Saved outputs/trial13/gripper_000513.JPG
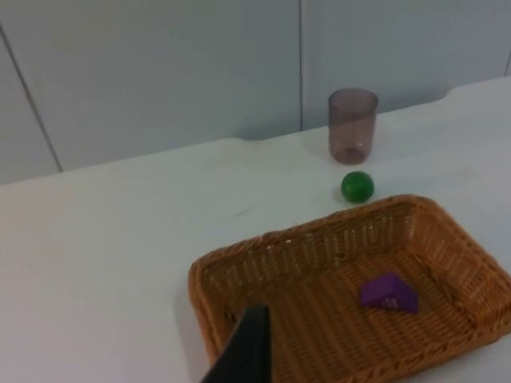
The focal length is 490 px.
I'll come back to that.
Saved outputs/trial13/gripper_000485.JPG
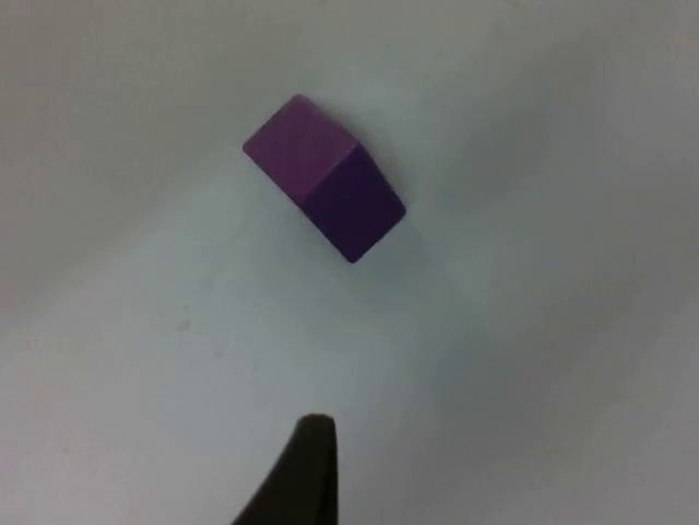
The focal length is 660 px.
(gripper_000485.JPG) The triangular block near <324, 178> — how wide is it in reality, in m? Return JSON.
{"value_m": 0.028}

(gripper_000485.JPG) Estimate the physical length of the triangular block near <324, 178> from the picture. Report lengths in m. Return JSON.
{"value_m": 0.056}

